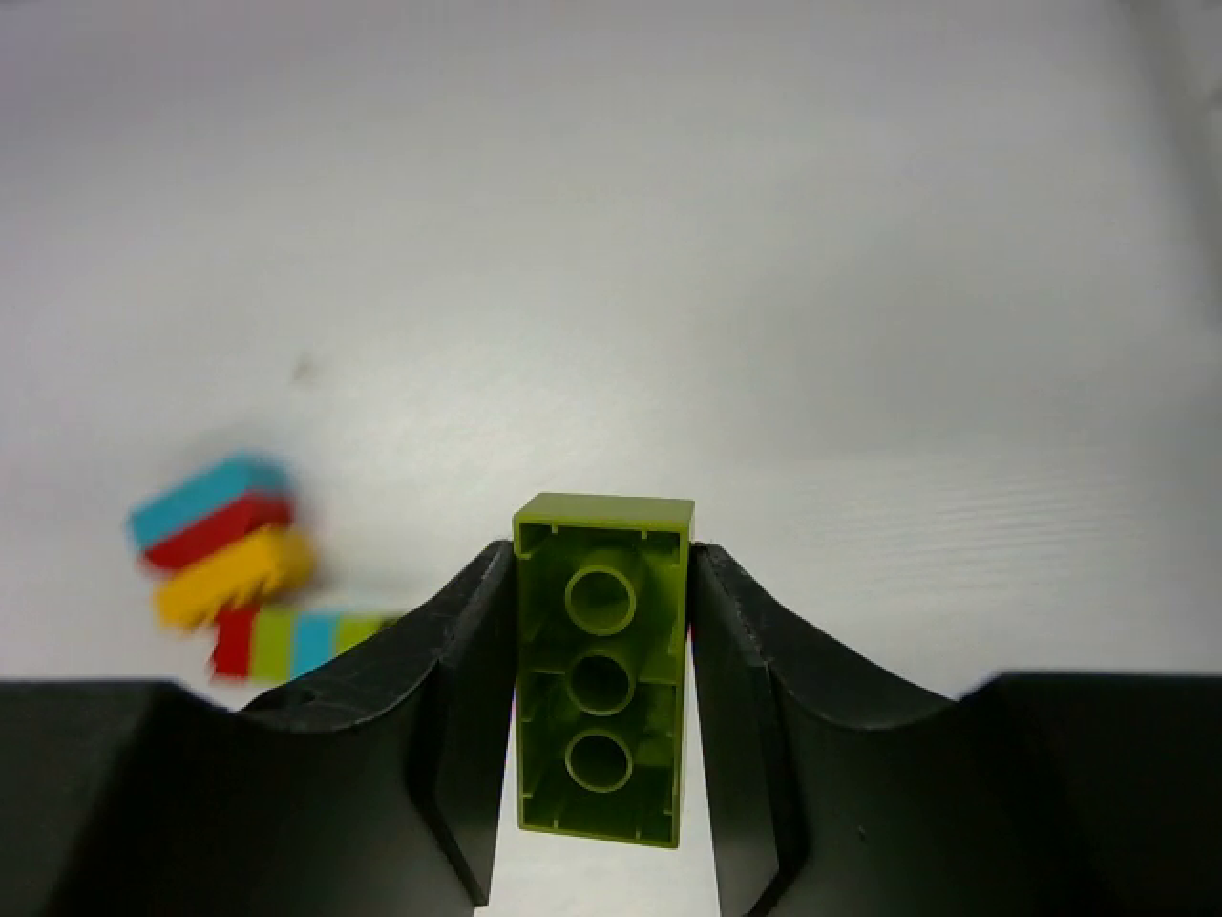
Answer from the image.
[request] Suppose a bug flipped the camera feed horizontally. Would the lime green lego located at 600,558 then show up to the right or left of the yellow lego located at 264,564?
[reply] Left.
[request] If the yellow lego located at 264,564 were knocked straight sideways toward the farther of the photo's left and right edges, which edge would it head for, right or left?
[reply] Right.
[request] If a second camera were placed far out along the first camera's view direction, facing back at it, which object would it see as more distant, the lime green lego located at 600,558 or the yellow lego located at 264,564?
[reply] The lime green lego.
[request] For the yellow lego located at 264,564 and the lime green lego located at 600,558 to be equally far from the camera by moving only the yellow lego located at 264,564, should the yellow lego located at 264,564 go toward the camera or away from the camera?
[reply] Toward the camera.
